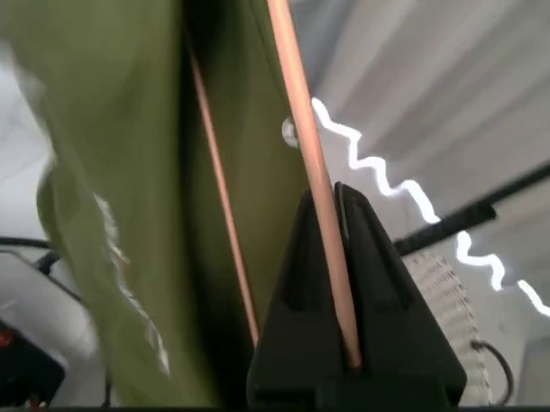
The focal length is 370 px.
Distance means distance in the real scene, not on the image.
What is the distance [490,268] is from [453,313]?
31.59 inches

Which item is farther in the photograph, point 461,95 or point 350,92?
point 350,92

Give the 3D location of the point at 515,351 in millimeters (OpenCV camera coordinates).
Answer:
(991, 604, 1434)

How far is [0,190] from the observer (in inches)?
40.23

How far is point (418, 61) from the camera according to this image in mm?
1090

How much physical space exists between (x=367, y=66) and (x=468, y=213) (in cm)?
77.5

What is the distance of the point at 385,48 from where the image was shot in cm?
112.3

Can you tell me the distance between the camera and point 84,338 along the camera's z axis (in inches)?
30.13

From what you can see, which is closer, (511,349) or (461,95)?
(461,95)

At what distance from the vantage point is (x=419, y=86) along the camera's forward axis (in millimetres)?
1144

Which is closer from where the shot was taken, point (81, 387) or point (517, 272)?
point (81, 387)

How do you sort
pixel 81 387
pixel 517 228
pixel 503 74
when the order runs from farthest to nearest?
pixel 517 228, pixel 503 74, pixel 81 387

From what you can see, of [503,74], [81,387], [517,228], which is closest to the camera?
[81,387]

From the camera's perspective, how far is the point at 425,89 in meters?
1.140

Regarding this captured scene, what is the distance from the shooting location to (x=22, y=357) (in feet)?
2.316

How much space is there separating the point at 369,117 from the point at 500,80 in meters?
0.460

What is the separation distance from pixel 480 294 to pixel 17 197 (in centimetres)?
167.3

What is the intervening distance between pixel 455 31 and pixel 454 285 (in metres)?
0.688

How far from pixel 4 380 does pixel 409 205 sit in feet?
4.530

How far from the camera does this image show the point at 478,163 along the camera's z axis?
1.208m

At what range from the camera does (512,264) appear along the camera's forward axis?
4.699 ft

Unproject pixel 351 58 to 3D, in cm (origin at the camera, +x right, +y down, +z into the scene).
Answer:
(25.7, -49.7, 122.1)

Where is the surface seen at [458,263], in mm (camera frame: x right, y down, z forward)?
(778, 245, 1499)
